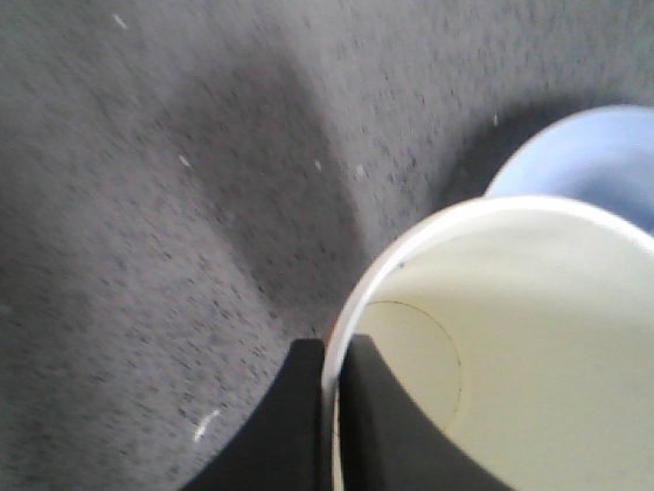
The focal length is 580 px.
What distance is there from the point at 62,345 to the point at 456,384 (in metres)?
0.19

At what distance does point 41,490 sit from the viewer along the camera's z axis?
0.27 meters

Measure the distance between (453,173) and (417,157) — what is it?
0.02 metres

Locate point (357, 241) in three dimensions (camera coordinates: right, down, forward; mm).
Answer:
(17, -2, 313)

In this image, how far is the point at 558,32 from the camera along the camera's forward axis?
14.05 inches

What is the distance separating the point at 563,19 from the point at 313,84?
165 millimetres

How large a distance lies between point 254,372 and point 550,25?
27.0cm

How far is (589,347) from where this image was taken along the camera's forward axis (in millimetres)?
153

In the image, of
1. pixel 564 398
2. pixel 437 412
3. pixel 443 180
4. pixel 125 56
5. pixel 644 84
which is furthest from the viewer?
pixel 644 84

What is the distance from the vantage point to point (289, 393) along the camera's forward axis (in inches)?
3.73

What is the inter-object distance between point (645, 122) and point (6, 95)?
1.114 feet

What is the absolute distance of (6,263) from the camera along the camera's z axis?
10.88 inches

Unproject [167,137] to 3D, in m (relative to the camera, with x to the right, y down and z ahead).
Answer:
(-0.081, -0.055, 0.299)

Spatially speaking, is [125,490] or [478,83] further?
[478,83]

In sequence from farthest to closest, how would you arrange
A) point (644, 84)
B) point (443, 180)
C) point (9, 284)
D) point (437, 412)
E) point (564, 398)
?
point (644, 84), point (443, 180), point (9, 284), point (437, 412), point (564, 398)

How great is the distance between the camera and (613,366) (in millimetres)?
148

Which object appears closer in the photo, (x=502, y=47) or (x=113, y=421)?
(x=113, y=421)

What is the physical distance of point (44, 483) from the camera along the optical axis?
0.882 ft

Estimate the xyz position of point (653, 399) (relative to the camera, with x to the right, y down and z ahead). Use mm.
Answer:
(77, 36, 140)

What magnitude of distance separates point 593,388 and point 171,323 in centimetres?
19.8

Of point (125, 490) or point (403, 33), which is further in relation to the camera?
point (403, 33)

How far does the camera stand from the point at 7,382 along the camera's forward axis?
10.66 inches

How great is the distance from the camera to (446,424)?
7.52 inches
